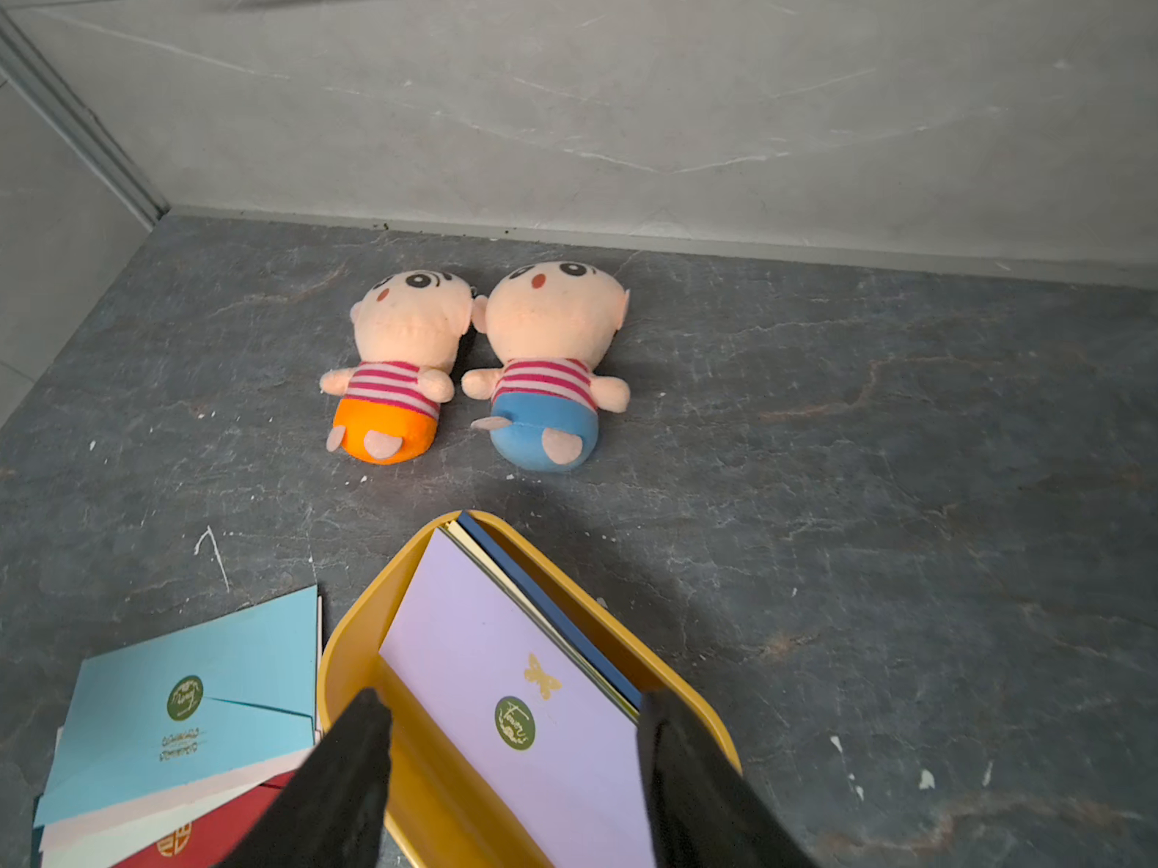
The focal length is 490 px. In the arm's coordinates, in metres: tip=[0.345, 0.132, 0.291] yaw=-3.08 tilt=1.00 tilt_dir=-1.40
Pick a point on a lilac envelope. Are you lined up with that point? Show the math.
Lilac envelope: pixel (549, 747)
Going straight down, the gripper lands at: (584, 731)
Offset right in the picture ≈ -0.022 m
Offset up in the picture ≈ -0.008 m
Picture right, in the arm's axes = (cos(yaw), sin(yaw)) = (cos(-3.08), sin(-3.08)) = (-0.998, -0.062)
Picture up, in the arm's axes = (-sin(yaw), cos(yaw)) = (0.062, -0.998)
Move = offset right · picture right + offset up · picture up = -0.022 · (-0.998, -0.062) + (-0.008) · (0.062, -0.998) = (0.021, 0.009) m
New position = tip + move = (0.345, 0.132) + (0.021, 0.009) = (0.366, 0.141) m
Distance to move = √(0.021² + 0.009²) = 0.023 m
Lined up (within 0.02 m)? 0.023 ≥ 0.02, so no
